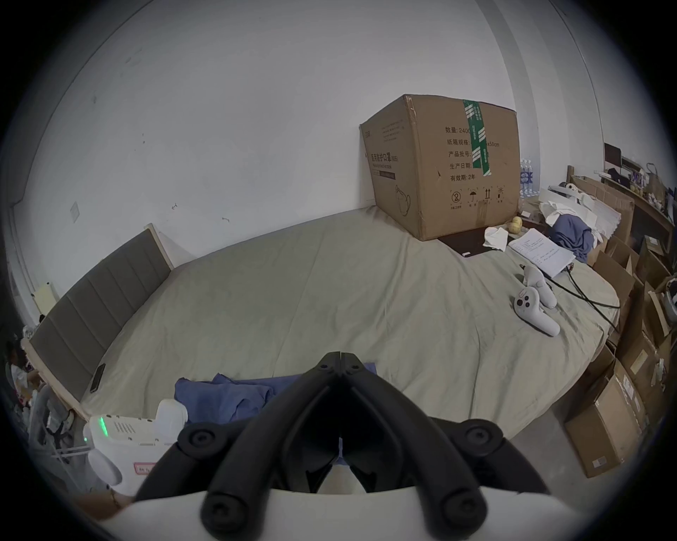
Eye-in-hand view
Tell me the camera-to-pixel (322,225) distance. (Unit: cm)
101.0 cm
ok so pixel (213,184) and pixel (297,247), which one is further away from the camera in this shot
pixel (213,184)
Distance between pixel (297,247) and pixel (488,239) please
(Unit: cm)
74.3 cm
